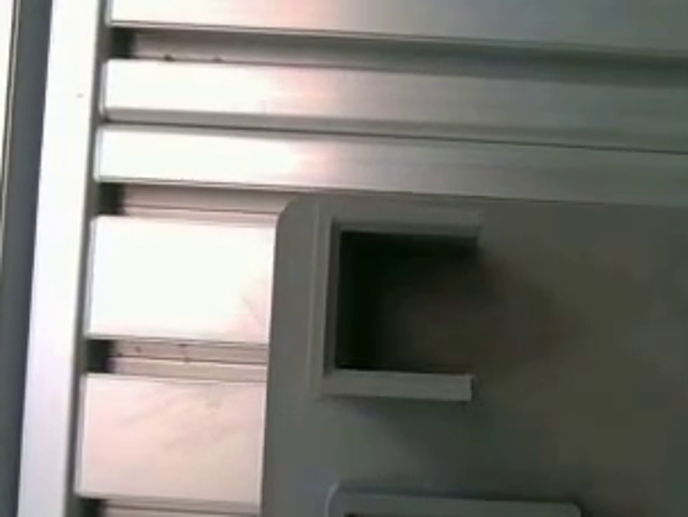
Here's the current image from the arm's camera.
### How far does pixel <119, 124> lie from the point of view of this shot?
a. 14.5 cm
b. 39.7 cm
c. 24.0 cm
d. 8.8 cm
c

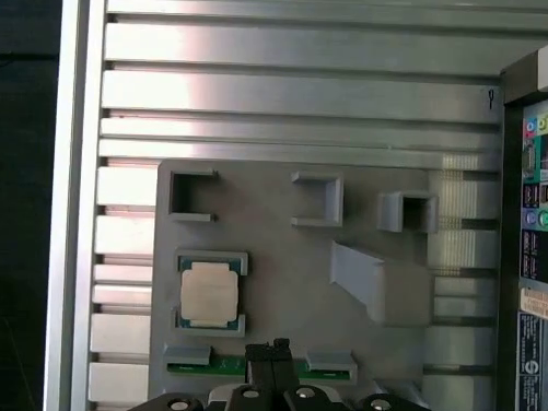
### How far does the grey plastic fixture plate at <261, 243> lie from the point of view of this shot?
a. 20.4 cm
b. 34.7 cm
b

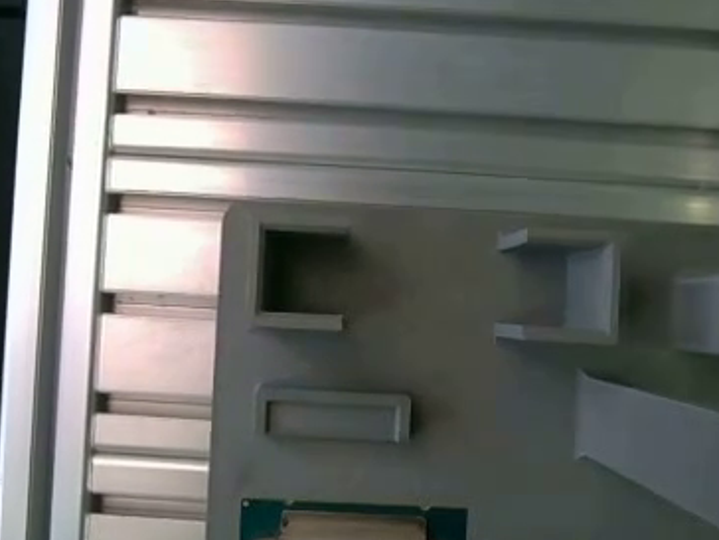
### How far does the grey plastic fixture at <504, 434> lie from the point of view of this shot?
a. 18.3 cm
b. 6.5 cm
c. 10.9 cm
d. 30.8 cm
d

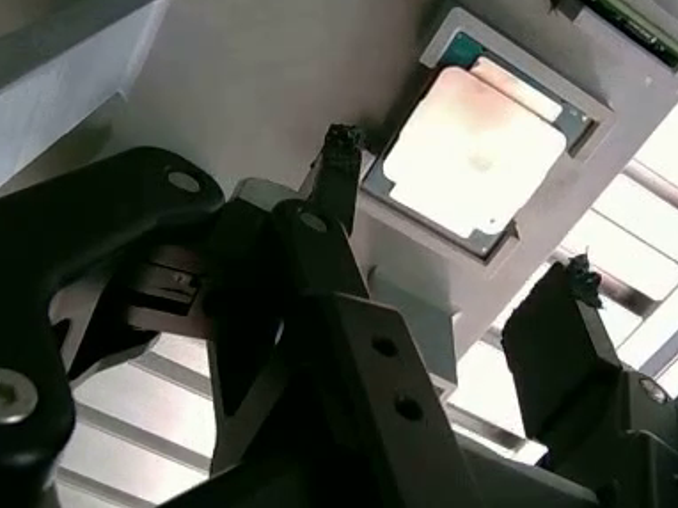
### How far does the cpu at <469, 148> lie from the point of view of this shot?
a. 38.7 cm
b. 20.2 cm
b

